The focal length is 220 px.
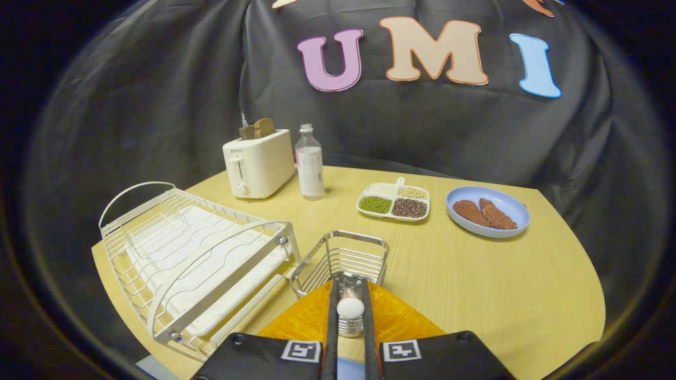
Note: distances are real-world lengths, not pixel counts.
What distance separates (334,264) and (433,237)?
0.598 ft

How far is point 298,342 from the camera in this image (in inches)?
2.51

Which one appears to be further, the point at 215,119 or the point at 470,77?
the point at 215,119

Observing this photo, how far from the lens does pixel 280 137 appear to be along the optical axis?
57.4 cm

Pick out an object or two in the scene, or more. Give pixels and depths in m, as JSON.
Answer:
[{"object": "spoon", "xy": [349, 308], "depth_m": 0.098}]

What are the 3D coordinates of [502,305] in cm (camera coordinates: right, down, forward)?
(22.5, 18.3, 19.3)

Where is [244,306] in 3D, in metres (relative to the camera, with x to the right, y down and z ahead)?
(-0.126, 0.172, 0.227)

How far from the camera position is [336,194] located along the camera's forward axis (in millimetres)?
534

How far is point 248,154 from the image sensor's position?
1.564 ft

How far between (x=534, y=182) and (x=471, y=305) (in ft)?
1.964

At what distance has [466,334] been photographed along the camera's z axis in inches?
2.24

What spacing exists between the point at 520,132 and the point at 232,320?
864 mm

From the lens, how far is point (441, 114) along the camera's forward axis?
2.000ft

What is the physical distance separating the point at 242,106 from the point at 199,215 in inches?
28.70

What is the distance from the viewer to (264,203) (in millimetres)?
525

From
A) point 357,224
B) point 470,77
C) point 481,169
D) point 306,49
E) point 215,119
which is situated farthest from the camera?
point 215,119

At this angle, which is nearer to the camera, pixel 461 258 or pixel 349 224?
pixel 461 258

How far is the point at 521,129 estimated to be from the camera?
48.3cm
